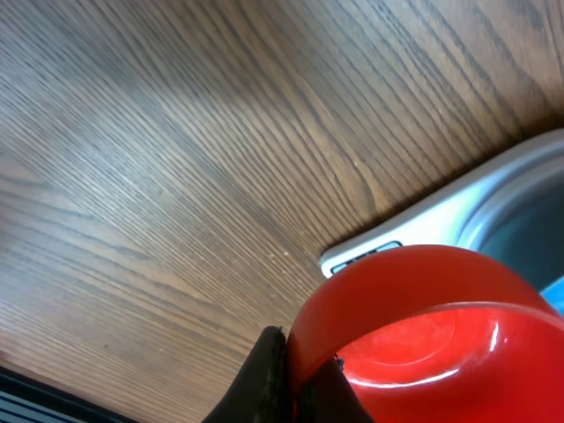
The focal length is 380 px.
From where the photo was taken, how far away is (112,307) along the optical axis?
0.31 meters

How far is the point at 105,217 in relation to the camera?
259 millimetres

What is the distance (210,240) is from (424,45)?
18.3 centimetres

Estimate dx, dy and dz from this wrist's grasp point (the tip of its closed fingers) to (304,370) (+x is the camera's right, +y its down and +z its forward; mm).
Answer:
(1, -4, -24)

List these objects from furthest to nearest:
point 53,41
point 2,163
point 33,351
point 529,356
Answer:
point 33,351
point 2,163
point 53,41
point 529,356

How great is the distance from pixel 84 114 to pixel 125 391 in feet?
0.99

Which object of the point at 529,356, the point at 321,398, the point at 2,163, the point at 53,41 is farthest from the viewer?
the point at 2,163

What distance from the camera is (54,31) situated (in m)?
0.19

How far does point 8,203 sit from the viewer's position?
0.814ft

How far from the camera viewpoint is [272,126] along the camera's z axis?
223mm

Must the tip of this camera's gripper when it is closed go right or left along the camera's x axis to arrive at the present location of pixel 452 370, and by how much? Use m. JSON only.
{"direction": "right", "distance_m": 0.042}

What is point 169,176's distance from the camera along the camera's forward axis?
0.24 meters

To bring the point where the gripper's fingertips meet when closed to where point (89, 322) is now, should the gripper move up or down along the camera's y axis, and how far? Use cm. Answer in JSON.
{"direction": "down", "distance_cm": 5.9}

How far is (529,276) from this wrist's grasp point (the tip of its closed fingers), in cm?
14.4

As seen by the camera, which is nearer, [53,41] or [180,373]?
[53,41]

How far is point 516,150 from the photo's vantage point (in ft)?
0.73

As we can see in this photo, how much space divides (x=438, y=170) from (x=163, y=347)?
0.28m

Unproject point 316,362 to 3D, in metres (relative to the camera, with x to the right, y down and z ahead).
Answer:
(0.007, 0.029, 0.072)

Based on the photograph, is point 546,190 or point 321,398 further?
point 546,190

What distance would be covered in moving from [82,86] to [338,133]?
0.14 metres

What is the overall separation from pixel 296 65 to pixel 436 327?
155 mm

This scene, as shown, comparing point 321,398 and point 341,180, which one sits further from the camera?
point 341,180

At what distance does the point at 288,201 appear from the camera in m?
0.26

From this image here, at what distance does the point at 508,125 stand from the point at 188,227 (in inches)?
8.54

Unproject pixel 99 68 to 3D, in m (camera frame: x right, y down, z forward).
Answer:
(-0.094, -0.074, 0.200)

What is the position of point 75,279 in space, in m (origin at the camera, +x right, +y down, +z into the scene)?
(-0.155, 0.051, 0.292)

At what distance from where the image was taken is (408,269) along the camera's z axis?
77mm
